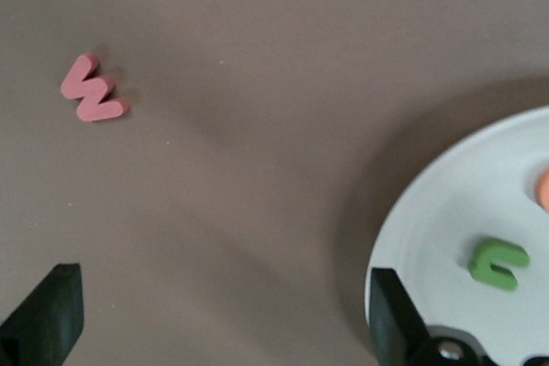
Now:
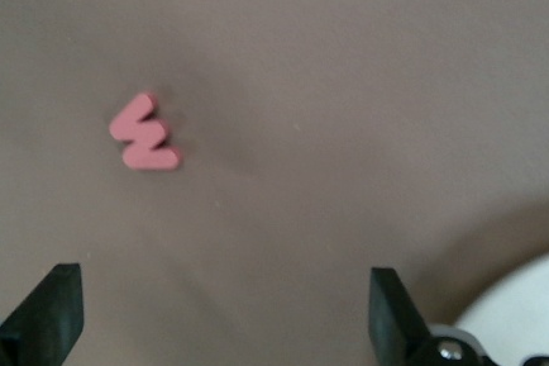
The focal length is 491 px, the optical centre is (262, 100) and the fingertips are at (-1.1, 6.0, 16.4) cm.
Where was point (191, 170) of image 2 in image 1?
[139, 116]
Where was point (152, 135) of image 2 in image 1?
[100, 90]
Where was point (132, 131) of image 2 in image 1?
[82, 88]
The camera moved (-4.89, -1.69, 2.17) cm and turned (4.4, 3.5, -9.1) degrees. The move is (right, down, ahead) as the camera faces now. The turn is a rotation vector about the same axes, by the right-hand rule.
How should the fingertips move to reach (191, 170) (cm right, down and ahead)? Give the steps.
In image 1: (139, 116)
Lens distortion: small
Without the rotation = (139, 116) rotated by (-4.4, -3.5, 9.1) degrees = (102, 132)
Parallax in x = 102 - 191 = -89 px
Pixels from centre = 102 - 262 = -160 px
Depth = (focal length * move right - pixels from centre * move ahead) / parallax = (491 * (-4.89) - (-160) * 2.17) / (-89) = (-2400.99 - (-347.2)) / (-89) = -2053.79 / (-89) = 23.1 cm
Right of the camera = (x - centre x) * depth / focal length = (191 - 262) * 23.1 / 491 = -3.3 cm
Down from the camera = (y - centre y) * depth / focal length = (170 - 100) * 23.1 / 491 = 3.3 cm
From the fingertips = (right, down, depth) - fingertips = (-3.3, 3.3, 23.1) - (-1.1, 6.0, 16.4) = (-2.2, -2.7, 6.7) cm
Would closing now pinch that exact spot? no
